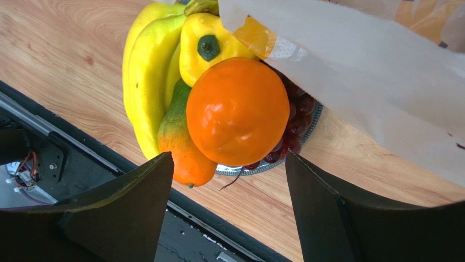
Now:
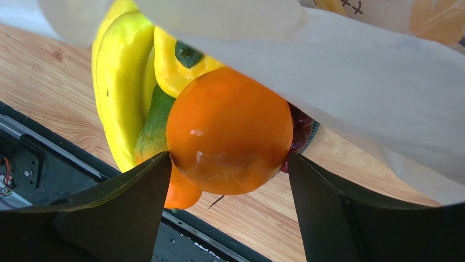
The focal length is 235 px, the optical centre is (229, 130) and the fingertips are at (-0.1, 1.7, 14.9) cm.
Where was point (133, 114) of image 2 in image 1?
[157, 105]
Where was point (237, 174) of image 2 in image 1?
[243, 140]
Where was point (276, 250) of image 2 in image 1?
[280, 241]
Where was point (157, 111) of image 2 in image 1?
[178, 101]
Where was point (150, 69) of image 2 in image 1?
[173, 67]
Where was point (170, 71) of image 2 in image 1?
[192, 64]
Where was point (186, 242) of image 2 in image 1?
[196, 234]
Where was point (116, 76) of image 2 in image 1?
[145, 71]
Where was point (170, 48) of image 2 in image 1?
[194, 45]
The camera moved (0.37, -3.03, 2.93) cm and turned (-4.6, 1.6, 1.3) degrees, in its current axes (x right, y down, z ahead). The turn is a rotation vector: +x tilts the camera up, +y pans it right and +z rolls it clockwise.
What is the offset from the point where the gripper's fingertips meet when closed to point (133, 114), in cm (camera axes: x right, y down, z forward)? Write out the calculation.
Match in image 1: (157, 105)
Lens distortion: small
With the camera's turn undone = (157, 105) rotated by (4.6, -1.6, -1.3) degrees = (148, 87)
Parallax in y = 87 - 114 = -27 px
Pixels from centre = 87 - 130 = -43 px
Depth = (focal length * move down - pixels from centre * move ahead) / parallax = (235 * (-3.03) - (-43) * 2.93) / (-27) = (-712.05 - (-125.99)) / (-27) = -586.06 / (-27) = 21.7 cm
Right of the camera = (x - centre x) * depth / focal length = (133 - 229) * 21.7 / 235 = -8.9 cm
Down from the camera = (y - centre y) * depth / focal length = (114 - 130) * 21.7 / 235 = -1.5 cm
From the fingertips = (right, down, depth) - fingertips = (-8.9, -1.5, 21.7) - (-0.1, 1.7, 14.9) = (-8.8, -3.2, 6.8) cm
Would the fingertips close on that exact spot? no
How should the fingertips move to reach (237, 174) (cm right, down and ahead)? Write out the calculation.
Match in image 1: (243, 140)
Lens distortion: small
With the camera's turn undone = (243, 140) rotated by (4.6, -1.6, -1.3) degrees = (236, 121)
Parallax in y = 121 - 174 = -53 px
Pixels from centre = 121 - 130 = -9 px
Depth = (focal length * move down - pixels from centre * move ahead) / parallax = (235 * (-3.03) - (-9) * 2.93) / (-53) = (-712.05 - (-26.37)) / (-53) = -685.68 / (-53) = 12.9 cm
Right of the camera = (x - centre x) * depth / focal length = (237 - 229) * 12.9 / 235 = 0.4 cm
Down from the camera = (y - centre y) * depth / focal length = (174 - 130) * 12.9 / 235 = 2.4 cm
From the fingertips = (right, down, depth) - fingertips = (0.4, 2.4, 12.9) - (-0.1, 1.7, 14.9) = (0.5, 0.7, -2.0) cm
Would the fingertips close on that exact spot? maybe
